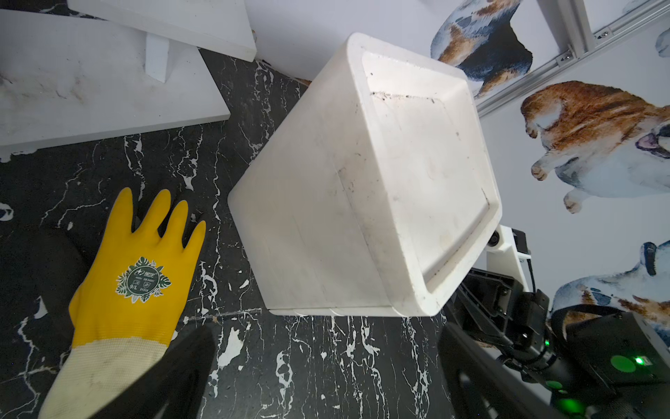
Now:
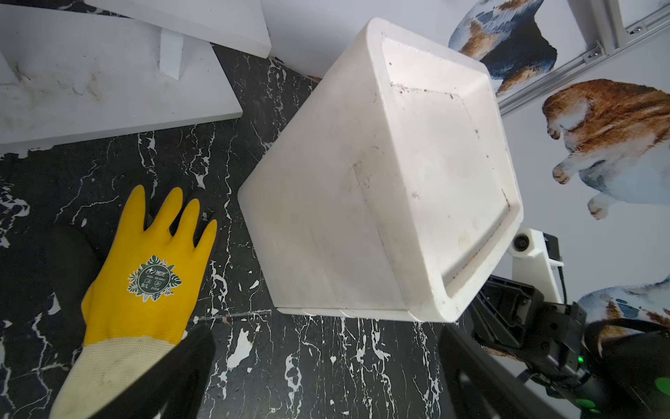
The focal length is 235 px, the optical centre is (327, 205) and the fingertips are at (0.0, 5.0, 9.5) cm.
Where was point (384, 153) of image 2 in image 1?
[366, 159]
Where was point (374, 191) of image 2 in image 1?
[358, 195]
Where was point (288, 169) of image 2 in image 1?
[277, 173]
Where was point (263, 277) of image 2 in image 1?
[253, 276]
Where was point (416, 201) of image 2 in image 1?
[397, 204]
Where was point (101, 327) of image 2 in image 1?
[90, 329]
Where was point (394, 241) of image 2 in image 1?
[378, 242]
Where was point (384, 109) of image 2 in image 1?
[365, 119]
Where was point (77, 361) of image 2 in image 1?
[66, 364]
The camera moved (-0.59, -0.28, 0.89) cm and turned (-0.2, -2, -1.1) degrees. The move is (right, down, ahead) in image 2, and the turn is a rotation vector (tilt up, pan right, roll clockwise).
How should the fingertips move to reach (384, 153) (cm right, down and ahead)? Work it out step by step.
Same point in image 1: (366, 159)
Lens distortion: small, but non-square pixels can throw off triangulation
Depth ≈ 14.5 cm
Right of the camera ≈ 3.5 cm
Down from the camera ≈ -3.0 cm
Offset = (right, down, depth) - fingertips = (3.5, -3.0, 14.5) - (0.0, 5.0, 9.5) = (3.5, -8.0, 5.0) cm
Between the fingers? no
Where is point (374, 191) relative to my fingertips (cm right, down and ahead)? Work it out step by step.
Same point in image 1: (358, 195)
Lens distortion: small
With the camera's turn undone = (358, 195) rotated by (0.2, 2, 1.1) degrees = (367, 195)
Shift in x = 367 - 374 = -7 px, too small to triangulate
Depth ≈ 15.7 cm
Right of the camera = (x - centre x) * depth / focal length = (374 - 327) * 15.7 / 235 = 3.1 cm
Down from the camera = (y - centre y) * depth / focal length = (191 - 205) * 15.7 / 235 = -0.9 cm
Offset = (right, down, depth) - fingertips = (3.1, -0.9, 15.7) - (0.0, 5.0, 9.5) = (3.1, -5.9, 6.2) cm
Between the fingers? no
